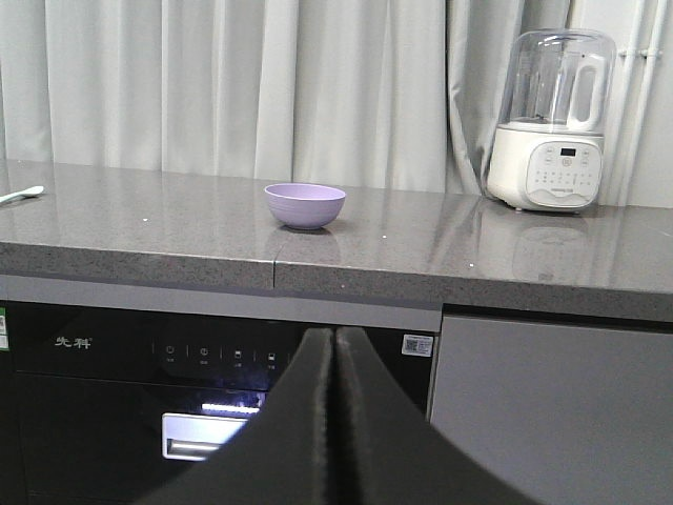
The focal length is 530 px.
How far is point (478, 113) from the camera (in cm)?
128.7
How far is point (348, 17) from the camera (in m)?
1.216
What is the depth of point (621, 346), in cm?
70.3
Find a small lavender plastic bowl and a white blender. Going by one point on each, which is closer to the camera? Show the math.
Small lavender plastic bowl: at (305, 205), depth: about 80.0 cm
White blender: at (548, 147), depth: about 105.1 cm
Comparison: 80.0 < 105.1
Closer to the camera: small lavender plastic bowl
